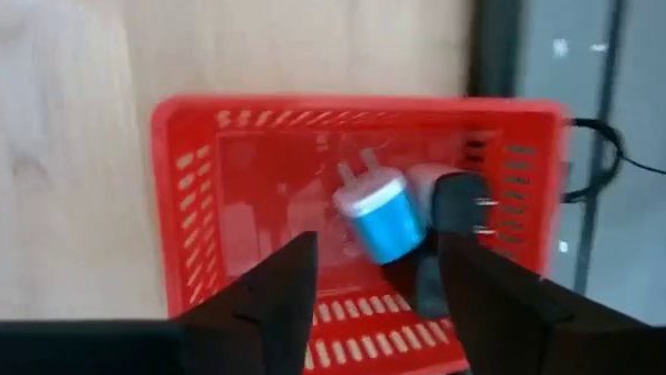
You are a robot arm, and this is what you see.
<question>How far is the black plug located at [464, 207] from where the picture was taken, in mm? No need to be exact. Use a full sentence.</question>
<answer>From where the picture was taken, the black plug located at [464, 207] is about 162 mm away.</answer>
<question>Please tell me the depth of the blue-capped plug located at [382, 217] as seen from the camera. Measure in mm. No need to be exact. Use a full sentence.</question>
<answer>Judging by eye, the blue-capped plug located at [382, 217] is 155 mm from the camera.</answer>
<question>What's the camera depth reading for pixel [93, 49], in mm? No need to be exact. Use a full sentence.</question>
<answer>From the lens, pixel [93, 49] is about 144 mm away.</answer>
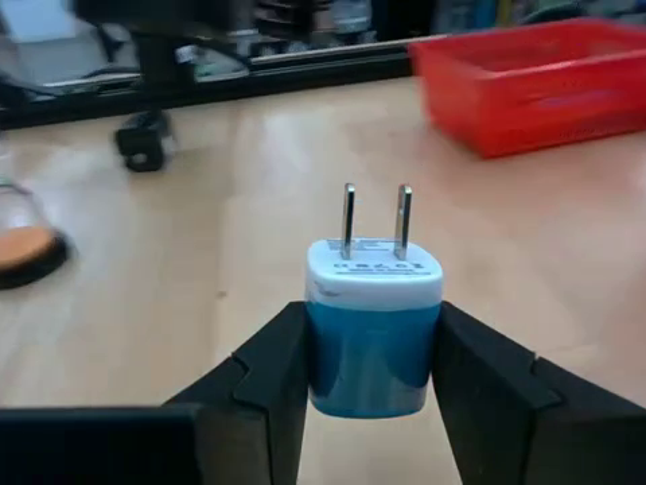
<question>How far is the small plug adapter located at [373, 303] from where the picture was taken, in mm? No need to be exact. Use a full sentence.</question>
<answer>From where the picture was taken, the small plug adapter located at [373, 303] is about 85 mm away.</answer>
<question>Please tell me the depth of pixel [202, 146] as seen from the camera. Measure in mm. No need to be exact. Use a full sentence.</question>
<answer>Judging by eye, pixel [202, 146] is 353 mm from the camera.</answer>
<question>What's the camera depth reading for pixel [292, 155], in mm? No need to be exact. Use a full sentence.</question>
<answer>From the lens, pixel [292, 155] is about 320 mm away.</answer>
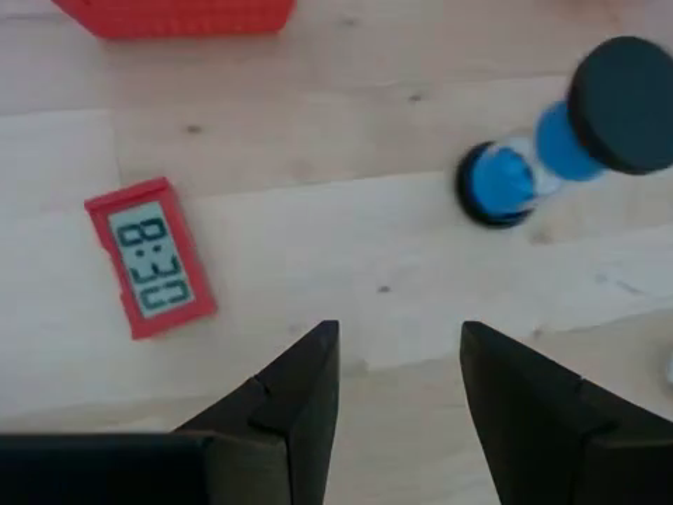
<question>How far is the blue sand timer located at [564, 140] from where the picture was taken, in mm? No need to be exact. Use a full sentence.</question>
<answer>From where the picture was taken, the blue sand timer located at [564, 140] is about 153 mm away.</answer>
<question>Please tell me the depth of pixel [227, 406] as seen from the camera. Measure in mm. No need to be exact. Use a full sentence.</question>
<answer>Judging by eye, pixel [227, 406] is 67 mm from the camera.</answer>
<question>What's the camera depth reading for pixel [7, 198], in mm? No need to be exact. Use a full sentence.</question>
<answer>From the lens, pixel [7, 198] is about 198 mm away.</answer>
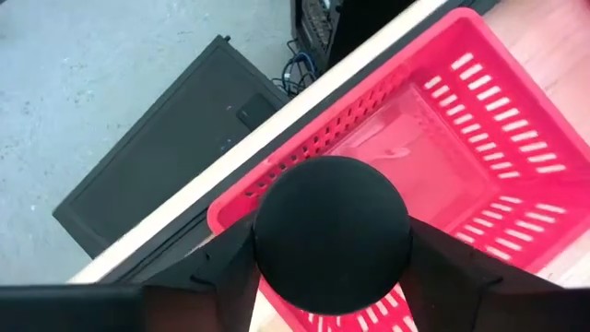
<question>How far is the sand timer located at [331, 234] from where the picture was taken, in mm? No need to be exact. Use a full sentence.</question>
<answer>From where the picture was taken, the sand timer located at [331, 234] is about 86 mm away.</answer>
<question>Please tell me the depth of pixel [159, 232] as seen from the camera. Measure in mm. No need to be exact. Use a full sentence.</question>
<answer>Judging by eye, pixel [159, 232] is 172 mm from the camera.</answer>
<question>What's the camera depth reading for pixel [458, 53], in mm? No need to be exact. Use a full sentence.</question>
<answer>From the lens, pixel [458, 53] is about 151 mm away.</answer>
